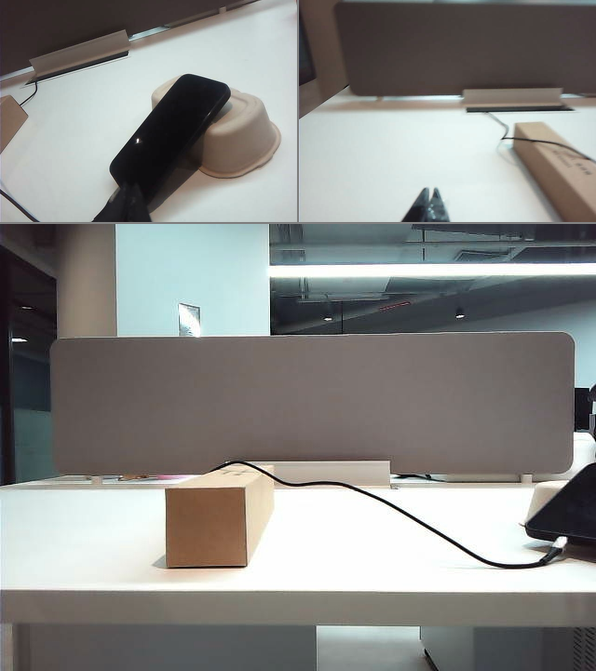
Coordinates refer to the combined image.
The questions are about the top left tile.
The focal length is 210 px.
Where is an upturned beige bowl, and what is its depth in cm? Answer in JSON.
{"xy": [242, 138], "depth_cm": 21.8}
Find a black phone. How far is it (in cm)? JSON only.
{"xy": [171, 133], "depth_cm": 23.2}
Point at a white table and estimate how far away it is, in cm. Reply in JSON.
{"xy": [69, 138], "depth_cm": 37.7}
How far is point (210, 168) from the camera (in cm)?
23.6
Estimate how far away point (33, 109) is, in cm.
53.0
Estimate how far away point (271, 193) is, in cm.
20.3
